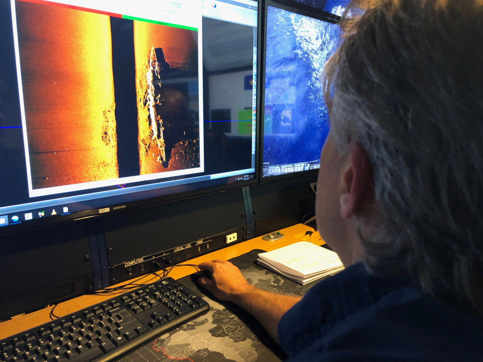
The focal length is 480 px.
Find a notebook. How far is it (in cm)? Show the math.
Pixel: (302, 261)
Edge pixels: (256, 259), (343, 265)
Apparent size = sqrt((343 - 256)^2 + (265 - 259)^2) = 87 px
True size ≈ 20.0 cm
Distance = focal length * true size / apparent size = 480 * 20.0 / 87 = 110.3 cm
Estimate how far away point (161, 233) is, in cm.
112.0
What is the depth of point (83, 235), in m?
0.997
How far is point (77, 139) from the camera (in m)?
0.905
